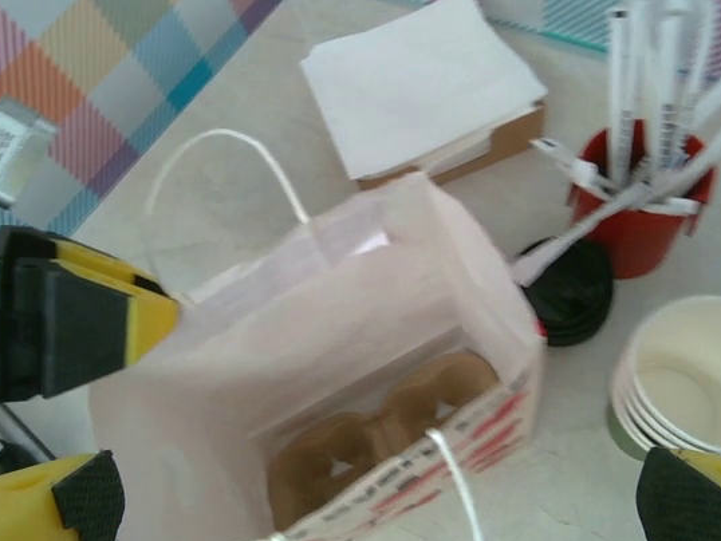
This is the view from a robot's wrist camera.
(1) To keep a tool well away from the brown cup carrier, on which side of the green cups should it wait, left or right in the image?
Solution: right
(2) If I widen the canvas only on the side opposite where the black lid lies relative to the gripper, do I extend the left or right edge?
Solution: left
(3) Measured horizontally, which is nearer the right border of the photo: the black lid or the brown cup carrier?
Solution: the black lid
(4) If a level laser beam moves upward across the image from its bottom, which of the brown cup carrier or the black lid does it cross first?
Solution: the brown cup carrier
(5) In the camera's view, would moving the gripper a little to the right bring it sideways nearer to the green cups?
Solution: yes
(6) Scanning the photo from top to bottom, which of the brown cup carrier or the green cups would you reach first?
Solution: the green cups
